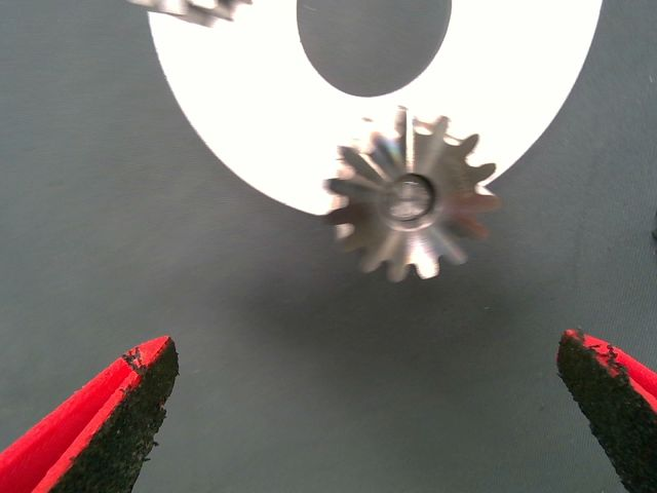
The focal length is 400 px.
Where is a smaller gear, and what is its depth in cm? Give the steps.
Position in the image: (412, 194)
Opposite edges: (342, 243), (466, 163)
Size in the image = sqrt((466 - 342)^2 + (243 - 163)^2) = 148 px
Real size: about 4.0 cm
Distance = focal length * real size / size in the image = 400 * 4.0 / 148 = 10.8 cm
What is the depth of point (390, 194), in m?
0.109
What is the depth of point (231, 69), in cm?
12.6
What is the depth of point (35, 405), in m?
0.192
